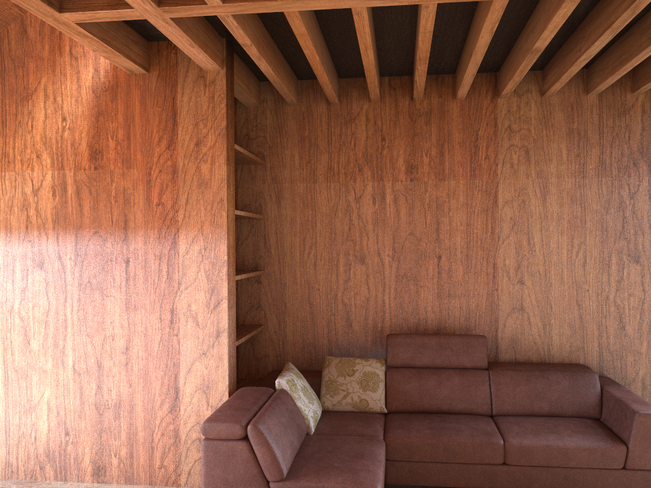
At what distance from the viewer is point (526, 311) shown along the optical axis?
371 cm

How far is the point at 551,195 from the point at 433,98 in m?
1.00

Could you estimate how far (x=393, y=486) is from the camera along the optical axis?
10.0 ft

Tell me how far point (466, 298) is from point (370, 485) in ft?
5.40

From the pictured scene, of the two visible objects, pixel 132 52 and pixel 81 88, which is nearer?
pixel 132 52

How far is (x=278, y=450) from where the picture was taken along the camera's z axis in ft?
8.21

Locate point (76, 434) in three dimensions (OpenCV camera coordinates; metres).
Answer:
(-1.46, 1.06, 3.18)

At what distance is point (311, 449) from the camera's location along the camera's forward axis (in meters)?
2.81

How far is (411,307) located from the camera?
380cm

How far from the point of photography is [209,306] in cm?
309

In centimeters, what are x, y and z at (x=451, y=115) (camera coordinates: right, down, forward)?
(77, -88, 376)

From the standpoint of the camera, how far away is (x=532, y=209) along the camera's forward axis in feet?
12.1

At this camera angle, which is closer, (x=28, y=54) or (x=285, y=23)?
(x=285, y=23)

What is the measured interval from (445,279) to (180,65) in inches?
83.1

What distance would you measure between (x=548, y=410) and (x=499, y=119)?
6.09 feet

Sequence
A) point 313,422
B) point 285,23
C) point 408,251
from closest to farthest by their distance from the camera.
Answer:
1. point 285,23
2. point 313,422
3. point 408,251

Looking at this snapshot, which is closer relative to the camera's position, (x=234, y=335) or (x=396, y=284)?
(x=234, y=335)

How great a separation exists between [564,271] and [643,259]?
0.49 metres

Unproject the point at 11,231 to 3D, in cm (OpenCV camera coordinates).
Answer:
(-185, -9, 322)

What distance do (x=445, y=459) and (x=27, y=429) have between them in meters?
2.36

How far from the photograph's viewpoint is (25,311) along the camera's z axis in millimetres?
3215

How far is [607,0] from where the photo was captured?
8.28 feet

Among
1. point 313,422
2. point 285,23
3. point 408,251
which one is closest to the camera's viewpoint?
point 285,23
